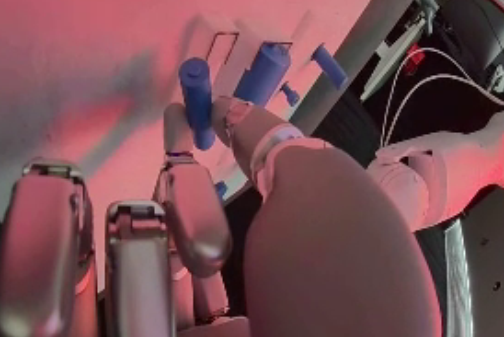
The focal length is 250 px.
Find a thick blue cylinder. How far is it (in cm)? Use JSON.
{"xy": [269, 67], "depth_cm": 14.4}
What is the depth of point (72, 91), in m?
0.090
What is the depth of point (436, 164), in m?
0.294
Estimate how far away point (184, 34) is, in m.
0.116
